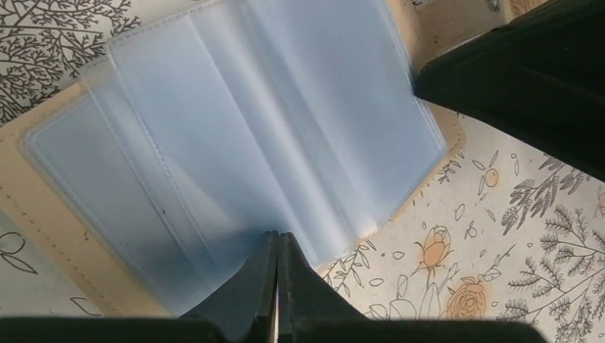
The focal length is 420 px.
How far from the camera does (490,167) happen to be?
20.7 cm

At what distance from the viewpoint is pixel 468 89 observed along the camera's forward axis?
0.528 ft

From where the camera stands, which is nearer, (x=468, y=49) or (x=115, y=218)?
(x=115, y=218)

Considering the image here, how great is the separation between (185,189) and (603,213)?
0.817 ft

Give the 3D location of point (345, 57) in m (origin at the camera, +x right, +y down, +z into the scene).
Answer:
(0.016, -0.042, 0.159)

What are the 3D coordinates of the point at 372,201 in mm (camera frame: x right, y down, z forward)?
(28, 12, 169)

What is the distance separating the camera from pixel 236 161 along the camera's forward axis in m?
0.14

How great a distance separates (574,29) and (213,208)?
12.7 centimetres

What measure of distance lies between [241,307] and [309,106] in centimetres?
9.0

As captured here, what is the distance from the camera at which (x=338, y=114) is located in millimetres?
159

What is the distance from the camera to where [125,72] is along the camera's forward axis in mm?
124

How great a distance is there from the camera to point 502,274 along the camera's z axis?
0.22 m

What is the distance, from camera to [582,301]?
0.25m

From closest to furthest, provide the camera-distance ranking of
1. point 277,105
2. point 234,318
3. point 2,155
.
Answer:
point 234,318 < point 2,155 < point 277,105

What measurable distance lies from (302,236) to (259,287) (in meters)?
0.06

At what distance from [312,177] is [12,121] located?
9.5 cm

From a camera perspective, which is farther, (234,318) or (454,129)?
(454,129)

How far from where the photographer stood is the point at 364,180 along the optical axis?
167mm

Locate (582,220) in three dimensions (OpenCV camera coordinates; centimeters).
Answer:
(16.1, 2.8, 24.6)

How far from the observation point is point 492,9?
0.16m

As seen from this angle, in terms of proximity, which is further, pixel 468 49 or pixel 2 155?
pixel 468 49

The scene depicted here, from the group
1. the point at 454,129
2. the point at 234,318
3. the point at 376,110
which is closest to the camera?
the point at 234,318

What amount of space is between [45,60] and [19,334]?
4.41 inches
